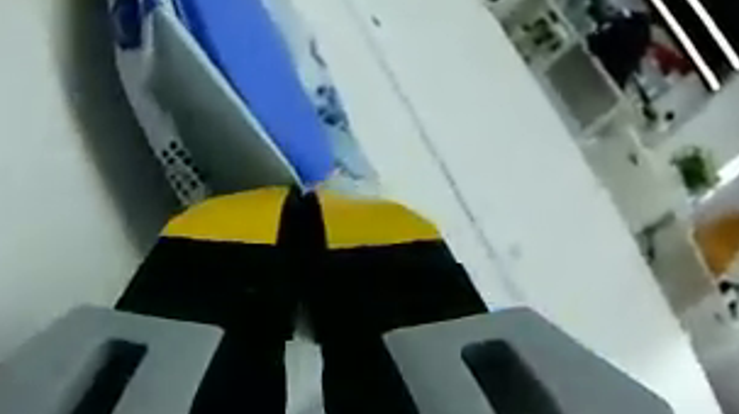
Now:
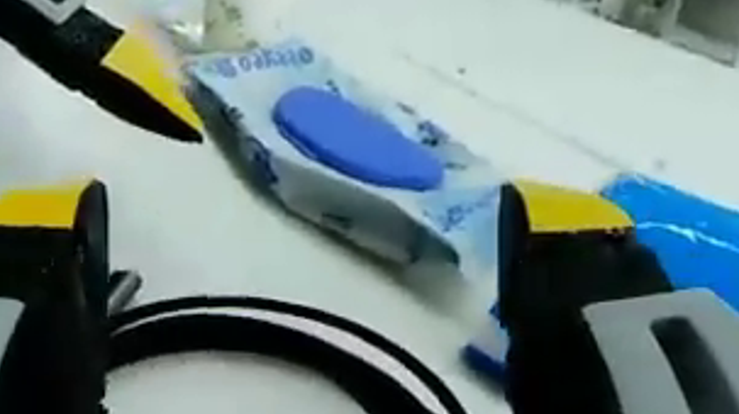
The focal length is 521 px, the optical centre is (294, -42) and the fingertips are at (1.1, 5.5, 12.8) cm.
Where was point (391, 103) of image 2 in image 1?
[304, 35]
